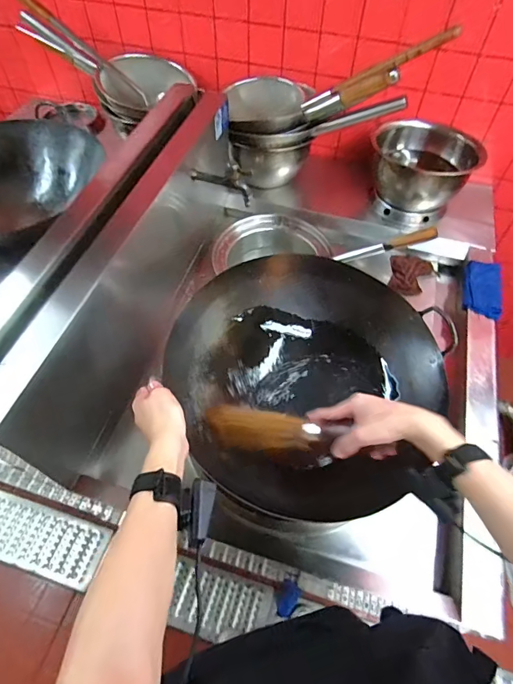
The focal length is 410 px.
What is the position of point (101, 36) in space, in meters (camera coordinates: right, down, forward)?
(-0.486, -0.958, 1.292)

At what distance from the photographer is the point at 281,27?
1.14m

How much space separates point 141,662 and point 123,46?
61.92 inches

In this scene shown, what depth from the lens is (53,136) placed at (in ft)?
3.77

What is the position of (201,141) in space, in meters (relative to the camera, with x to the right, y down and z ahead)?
(-0.133, -0.486, 0.997)

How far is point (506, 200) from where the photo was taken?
1.38 metres

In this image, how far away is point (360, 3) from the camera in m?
1.05

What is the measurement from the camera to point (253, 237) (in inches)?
42.69

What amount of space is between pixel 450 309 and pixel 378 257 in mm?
265

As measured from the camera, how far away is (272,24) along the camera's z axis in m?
1.14

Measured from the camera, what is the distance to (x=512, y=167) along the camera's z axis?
130.0 cm

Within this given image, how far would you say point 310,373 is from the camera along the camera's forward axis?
87.2 centimetres

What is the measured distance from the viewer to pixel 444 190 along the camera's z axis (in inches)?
44.77

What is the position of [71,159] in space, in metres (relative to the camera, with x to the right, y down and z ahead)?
(-0.495, -0.491, 1.105)

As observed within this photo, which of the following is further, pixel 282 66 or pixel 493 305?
pixel 282 66

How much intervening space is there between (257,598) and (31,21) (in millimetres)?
1880

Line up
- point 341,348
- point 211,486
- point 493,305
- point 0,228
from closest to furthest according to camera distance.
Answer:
1. point 211,486
2. point 341,348
3. point 493,305
4. point 0,228

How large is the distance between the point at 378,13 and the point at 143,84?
674 millimetres

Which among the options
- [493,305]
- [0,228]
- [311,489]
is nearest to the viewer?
[311,489]

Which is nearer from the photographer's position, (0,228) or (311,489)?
(311,489)

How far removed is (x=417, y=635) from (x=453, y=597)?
0.35m

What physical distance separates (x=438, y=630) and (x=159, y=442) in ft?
1.16

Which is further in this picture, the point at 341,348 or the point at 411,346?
the point at 341,348
